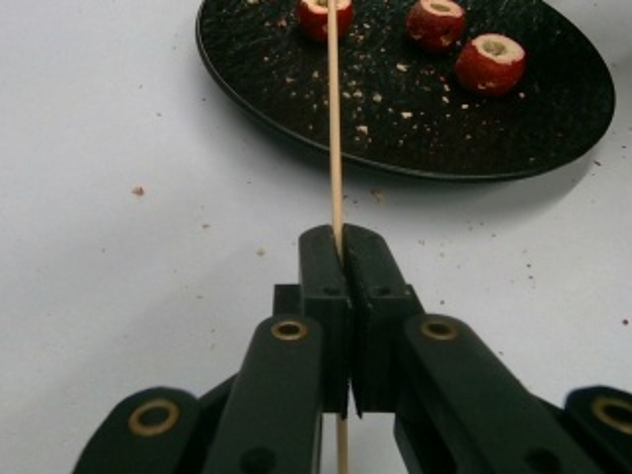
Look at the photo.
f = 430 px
- Need depth of the spot at pixel [445, 133] from the camera.
A. 19 centimeters
B. 10 centimeters
- A
- How far is it from the spot at pixel [40, 32] over to the spot at pixel [597, 273]?
A. 62 centimeters
B. 43 centimeters
C. 91 centimeters
D. 29 centimeters
- D
- Find the depth of the spot at pixel [220, 76].
A. 5 centimeters
B. 18 centimeters
C. 10 centimeters
- B
- Which is closer to the camera if you compare the spot at pixel [72, 305] and the spot at pixel [40, 32]?
A. the spot at pixel [40, 32]
B. the spot at pixel [72, 305]
- B
- Is the spot at pixel [597, 273] at a shallower depth than the spot at pixel [316, 66]?
A. Yes
B. No
- A
